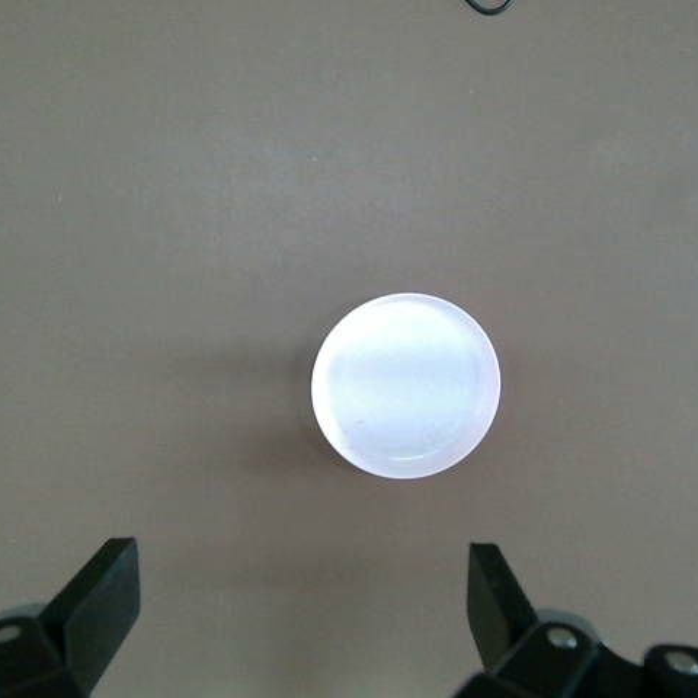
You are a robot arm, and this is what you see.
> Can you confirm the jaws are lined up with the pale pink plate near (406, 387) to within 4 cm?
no
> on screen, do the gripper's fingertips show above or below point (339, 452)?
below
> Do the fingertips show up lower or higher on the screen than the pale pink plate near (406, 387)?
lower
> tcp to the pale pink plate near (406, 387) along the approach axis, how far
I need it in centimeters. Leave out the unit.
39.8
